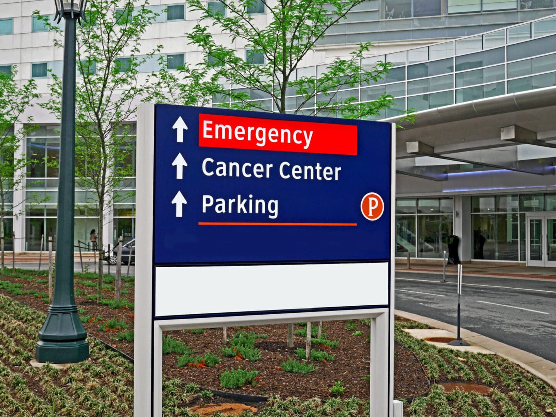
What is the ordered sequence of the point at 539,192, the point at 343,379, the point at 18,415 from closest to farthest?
the point at 18,415 → the point at 343,379 → the point at 539,192

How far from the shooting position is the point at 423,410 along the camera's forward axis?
5.87 m

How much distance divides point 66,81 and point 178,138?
5.80 metres

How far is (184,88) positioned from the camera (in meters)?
12.3

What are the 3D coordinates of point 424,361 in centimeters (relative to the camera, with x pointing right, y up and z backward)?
(195, -204, -796)

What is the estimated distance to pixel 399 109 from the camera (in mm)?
22391

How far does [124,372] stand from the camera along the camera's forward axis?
6.98 meters

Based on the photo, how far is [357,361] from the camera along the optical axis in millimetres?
7887

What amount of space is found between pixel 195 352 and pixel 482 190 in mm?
25502

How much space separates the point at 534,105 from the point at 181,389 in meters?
15.8

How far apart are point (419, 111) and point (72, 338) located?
634 inches

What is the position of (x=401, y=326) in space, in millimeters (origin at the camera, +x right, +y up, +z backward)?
(2291, -2201, -11094)

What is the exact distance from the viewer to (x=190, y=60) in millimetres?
40688

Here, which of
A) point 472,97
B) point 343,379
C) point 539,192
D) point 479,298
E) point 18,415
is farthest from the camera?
point 539,192

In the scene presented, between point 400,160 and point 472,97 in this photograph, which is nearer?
point 472,97

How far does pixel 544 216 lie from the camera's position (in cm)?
2916

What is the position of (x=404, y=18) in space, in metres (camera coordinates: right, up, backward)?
(6.66, 9.98, -31.36)

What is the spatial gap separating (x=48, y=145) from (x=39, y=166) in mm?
1695

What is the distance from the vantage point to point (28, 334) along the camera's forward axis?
9.39 metres

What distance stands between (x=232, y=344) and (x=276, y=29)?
4.76 metres

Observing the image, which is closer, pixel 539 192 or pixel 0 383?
pixel 0 383

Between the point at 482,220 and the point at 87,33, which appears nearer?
the point at 87,33

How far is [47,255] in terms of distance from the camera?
128ft
